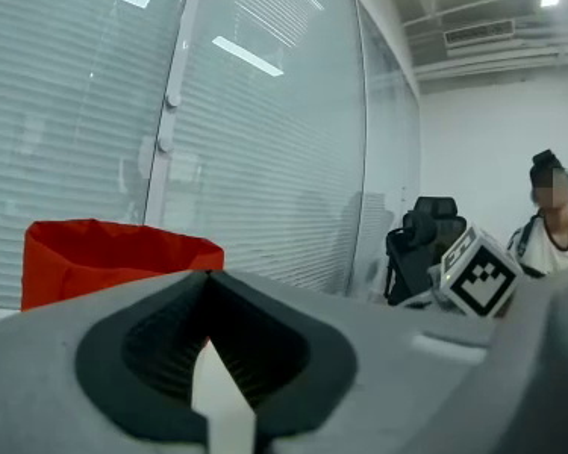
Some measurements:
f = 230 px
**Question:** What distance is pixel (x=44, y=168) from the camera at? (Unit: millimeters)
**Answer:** 230

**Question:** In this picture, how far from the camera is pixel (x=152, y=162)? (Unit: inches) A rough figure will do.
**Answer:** 15

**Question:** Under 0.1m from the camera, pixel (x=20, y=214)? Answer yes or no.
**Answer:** No

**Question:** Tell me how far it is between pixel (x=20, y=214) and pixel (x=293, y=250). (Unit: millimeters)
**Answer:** 762

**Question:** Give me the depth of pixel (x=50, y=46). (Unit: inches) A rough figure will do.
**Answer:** 7

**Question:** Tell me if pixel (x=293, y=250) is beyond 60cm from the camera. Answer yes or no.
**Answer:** Yes

